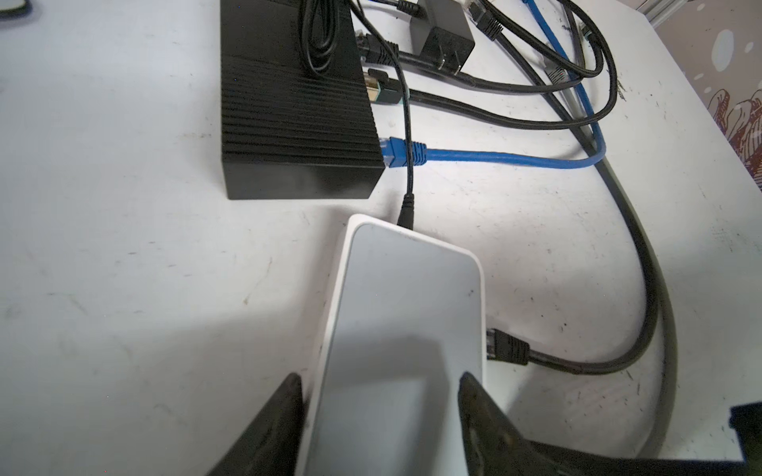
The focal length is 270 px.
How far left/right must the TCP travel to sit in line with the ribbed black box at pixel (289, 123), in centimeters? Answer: 3.6 cm to the left
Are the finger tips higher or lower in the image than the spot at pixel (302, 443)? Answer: higher
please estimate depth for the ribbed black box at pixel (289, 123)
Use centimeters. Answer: 11.1 cm
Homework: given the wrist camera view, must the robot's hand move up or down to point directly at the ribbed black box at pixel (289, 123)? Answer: up
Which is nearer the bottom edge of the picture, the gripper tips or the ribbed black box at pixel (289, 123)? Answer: the gripper tips
